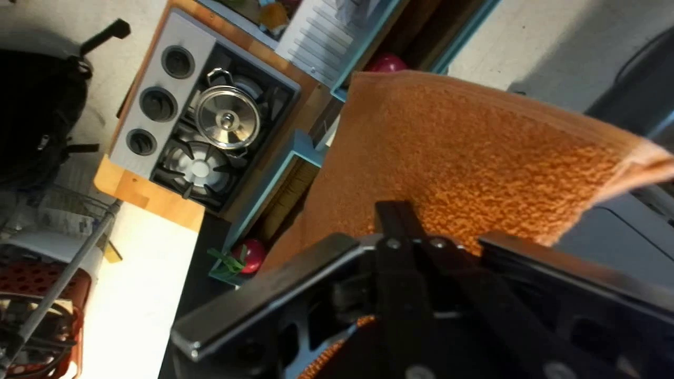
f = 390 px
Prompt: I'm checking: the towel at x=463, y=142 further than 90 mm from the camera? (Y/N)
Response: Y

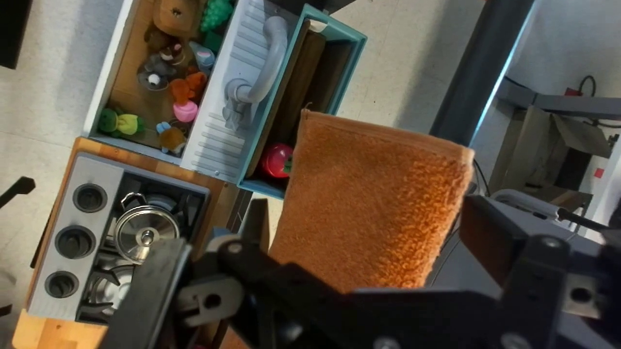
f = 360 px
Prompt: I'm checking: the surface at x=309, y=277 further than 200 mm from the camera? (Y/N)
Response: N

